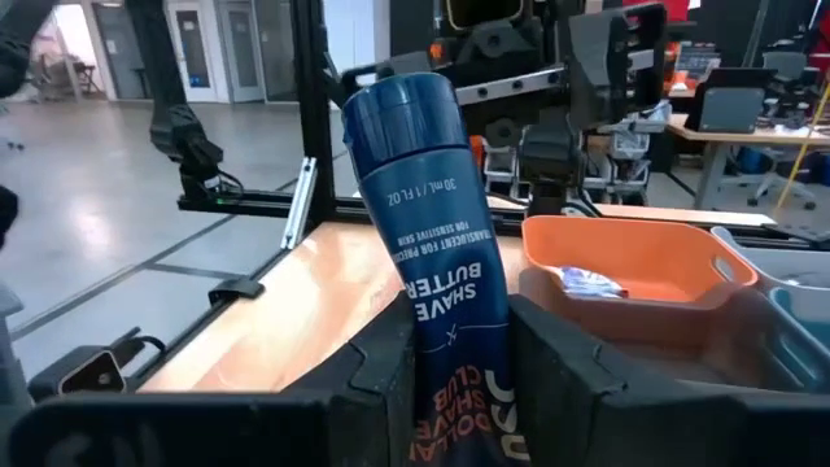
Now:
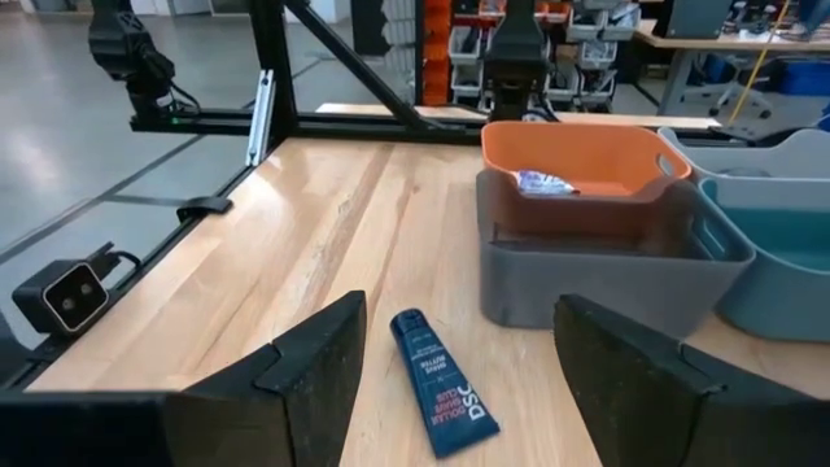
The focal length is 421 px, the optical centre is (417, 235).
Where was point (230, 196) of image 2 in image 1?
[262, 280]
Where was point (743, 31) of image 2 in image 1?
[779, 126]
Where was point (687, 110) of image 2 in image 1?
[726, 200]
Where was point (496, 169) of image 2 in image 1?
[538, 266]
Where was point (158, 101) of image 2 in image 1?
[206, 183]
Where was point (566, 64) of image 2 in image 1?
[597, 153]
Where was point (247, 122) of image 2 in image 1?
[286, 205]
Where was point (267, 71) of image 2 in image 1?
[310, 159]
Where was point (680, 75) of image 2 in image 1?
[715, 166]
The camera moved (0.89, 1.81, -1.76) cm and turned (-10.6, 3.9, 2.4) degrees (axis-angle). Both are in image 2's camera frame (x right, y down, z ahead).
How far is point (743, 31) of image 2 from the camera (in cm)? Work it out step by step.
Same point in image 1: (779, 126)
Lens distortion: small
With the camera's turn undone = (779, 126) rotated by (10.6, -3.9, -2.4) degrees = (748, 31)
Shift in x = 748 - 743 = 5 px, too small to triangulate
Depth by eye: about 186.9 cm
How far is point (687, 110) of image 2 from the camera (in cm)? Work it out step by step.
Same point in image 1: (726, 200)
Lens distortion: small
With the camera's turn undone = (726, 200) rotated by (10.6, -3.9, -2.4) degrees = (690, 111)
Shift in x = 690 - 687 = 3 px, too small to triangulate
Depth by eye: about 316.1 cm
